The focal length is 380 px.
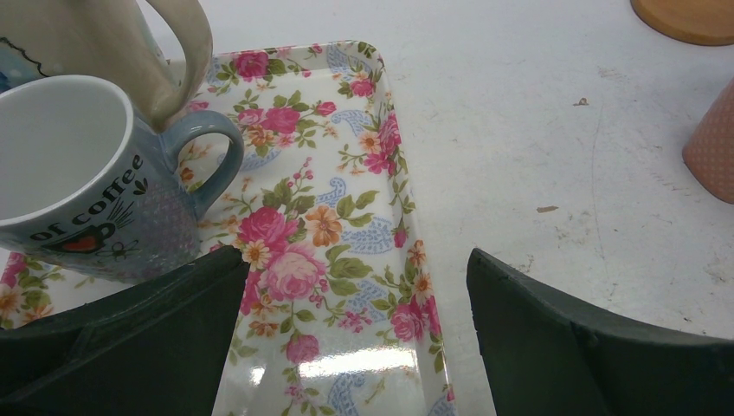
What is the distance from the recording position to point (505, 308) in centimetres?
10.5

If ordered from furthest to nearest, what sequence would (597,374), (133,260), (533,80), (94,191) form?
(533,80) → (133,260) → (94,191) → (597,374)

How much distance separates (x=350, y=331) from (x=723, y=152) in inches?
8.64

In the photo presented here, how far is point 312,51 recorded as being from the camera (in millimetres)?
265

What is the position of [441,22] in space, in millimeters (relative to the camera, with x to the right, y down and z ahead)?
(61, -152, 299)

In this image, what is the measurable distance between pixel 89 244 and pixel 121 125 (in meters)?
0.048

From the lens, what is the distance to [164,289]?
97 mm

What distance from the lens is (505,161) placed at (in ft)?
0.764

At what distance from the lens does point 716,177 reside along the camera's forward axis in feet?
0.684

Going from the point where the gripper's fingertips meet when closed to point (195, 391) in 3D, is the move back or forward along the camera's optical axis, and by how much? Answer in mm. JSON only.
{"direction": "back", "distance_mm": 42}

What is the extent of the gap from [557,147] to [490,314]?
16.2cm

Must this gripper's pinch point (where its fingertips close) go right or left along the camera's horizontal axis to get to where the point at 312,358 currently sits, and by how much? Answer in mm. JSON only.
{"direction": "left", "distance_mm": 20}

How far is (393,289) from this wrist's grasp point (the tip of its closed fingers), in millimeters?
54

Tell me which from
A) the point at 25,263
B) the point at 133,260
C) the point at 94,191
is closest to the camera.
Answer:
the point at 94,191

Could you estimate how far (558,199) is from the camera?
8.61 inches

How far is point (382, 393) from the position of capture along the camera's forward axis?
171mm

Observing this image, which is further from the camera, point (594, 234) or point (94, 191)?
point (594, 234)

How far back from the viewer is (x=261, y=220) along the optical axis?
215mm

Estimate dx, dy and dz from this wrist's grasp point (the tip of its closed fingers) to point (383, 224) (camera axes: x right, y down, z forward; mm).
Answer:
(15, -10, 62)

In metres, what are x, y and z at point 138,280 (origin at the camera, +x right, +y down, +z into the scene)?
(-0.111, 0.033, 0.181)

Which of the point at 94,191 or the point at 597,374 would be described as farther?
the point at 94,191

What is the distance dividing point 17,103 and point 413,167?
188 mm

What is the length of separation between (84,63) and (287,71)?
13.7 cm

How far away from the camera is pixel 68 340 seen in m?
0.063

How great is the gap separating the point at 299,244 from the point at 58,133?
0.117 m

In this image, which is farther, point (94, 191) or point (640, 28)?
point (640, 28)

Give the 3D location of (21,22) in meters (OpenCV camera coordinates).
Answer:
(-0.123, -0.068, 0.133)
